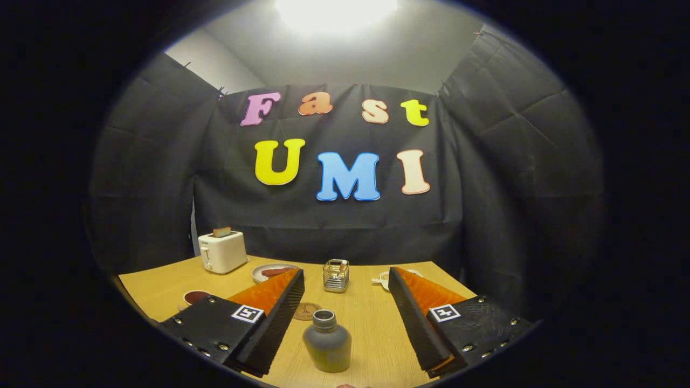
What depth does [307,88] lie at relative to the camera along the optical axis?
3.327ft

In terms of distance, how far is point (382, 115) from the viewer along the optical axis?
959 millimetres

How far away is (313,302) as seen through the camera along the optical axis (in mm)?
420

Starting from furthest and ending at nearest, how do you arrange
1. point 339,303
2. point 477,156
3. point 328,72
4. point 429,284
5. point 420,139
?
point 328,72, point 420,139, point 477,156, point 339,303, point 429,284

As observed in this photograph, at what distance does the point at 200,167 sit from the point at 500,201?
1824 mm

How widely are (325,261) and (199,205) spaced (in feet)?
3.325

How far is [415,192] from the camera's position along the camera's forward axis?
867 millimetres

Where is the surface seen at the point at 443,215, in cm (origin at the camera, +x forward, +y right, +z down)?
(81.8, 48.3, 8.3)

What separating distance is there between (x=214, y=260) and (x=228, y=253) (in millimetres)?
78

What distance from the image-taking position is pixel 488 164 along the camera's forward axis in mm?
597

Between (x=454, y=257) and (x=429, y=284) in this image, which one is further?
(x=454, y=257)

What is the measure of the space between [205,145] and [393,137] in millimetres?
1413

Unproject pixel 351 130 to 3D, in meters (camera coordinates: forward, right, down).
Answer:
(0.944, 0.009, -0.471)

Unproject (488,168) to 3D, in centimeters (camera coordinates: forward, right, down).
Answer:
(59.7, 62.4, -16.9)

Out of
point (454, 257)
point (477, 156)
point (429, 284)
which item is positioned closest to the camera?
point (429, 284)

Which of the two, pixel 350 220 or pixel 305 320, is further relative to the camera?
pixel 350 220

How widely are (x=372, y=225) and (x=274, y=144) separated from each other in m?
0.787

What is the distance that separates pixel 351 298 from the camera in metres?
0.446

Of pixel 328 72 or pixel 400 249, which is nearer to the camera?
pixel 400 249

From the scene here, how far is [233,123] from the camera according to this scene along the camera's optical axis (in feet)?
3.283

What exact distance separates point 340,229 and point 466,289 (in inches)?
25.36

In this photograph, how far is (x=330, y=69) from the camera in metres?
1.976

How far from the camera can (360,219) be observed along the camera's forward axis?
0.871 metres
